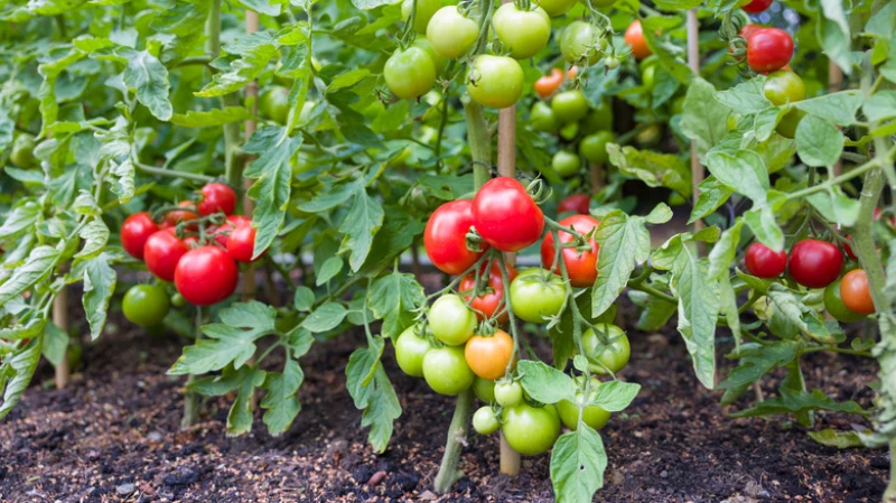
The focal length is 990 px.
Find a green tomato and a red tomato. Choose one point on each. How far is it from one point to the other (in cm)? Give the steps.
Green tomato: pixel (530, 428), depth ~ 87.8 cm
Red tomato: pixel (506, 215), depth ~ 84.7 cm
Gap in the image plane ~ 18.9 cm
Depth gap = 87.8 - 84.7 = 3.1 cm
Total distance = sqrt(gap in the image plane**2 + depth gap**2) = sqrt(18.9**2 + 3.1**2) = 19.2 cm
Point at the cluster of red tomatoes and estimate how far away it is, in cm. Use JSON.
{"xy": [194, 245], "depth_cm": 111.1}
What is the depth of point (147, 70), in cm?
101.6
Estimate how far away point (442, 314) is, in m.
0.87
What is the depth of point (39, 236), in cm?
104.7
